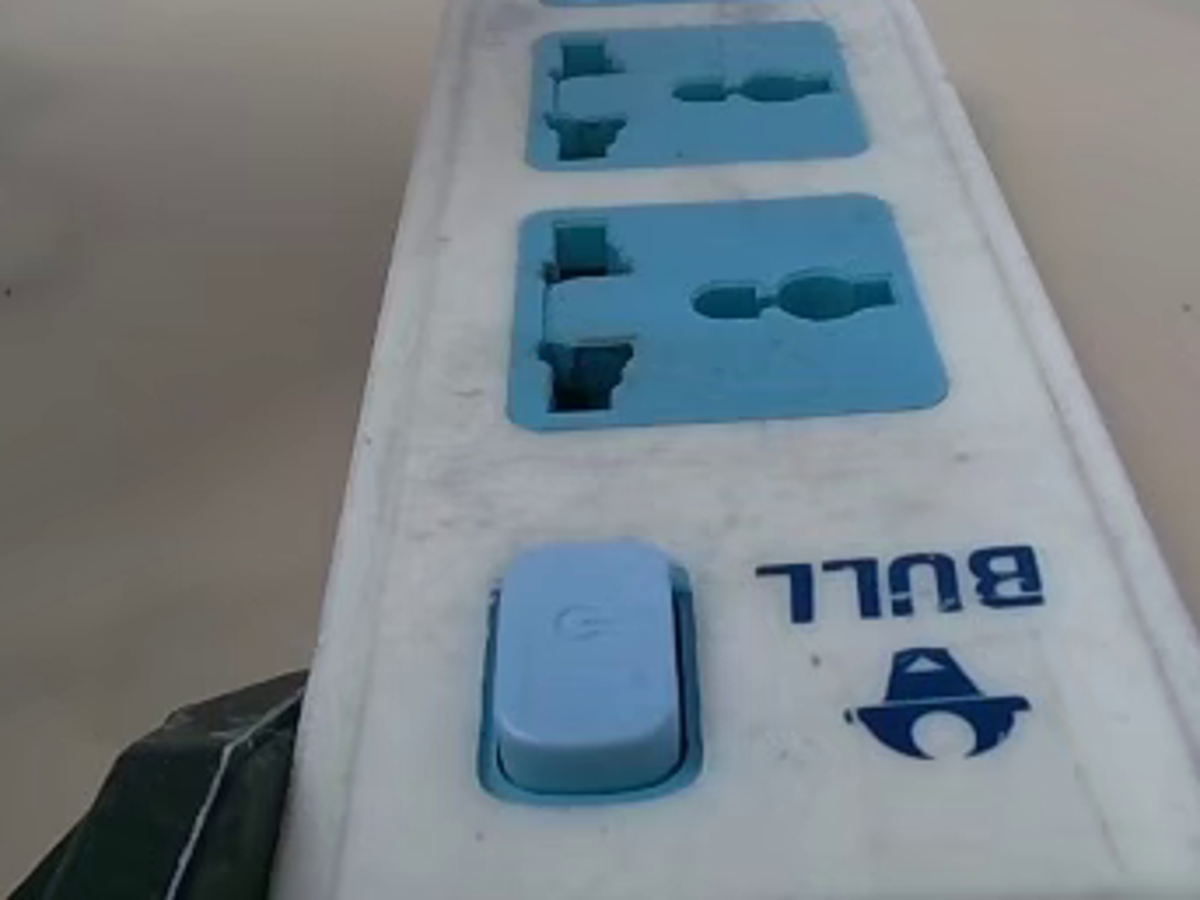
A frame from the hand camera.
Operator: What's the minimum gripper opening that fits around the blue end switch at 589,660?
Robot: 10mm
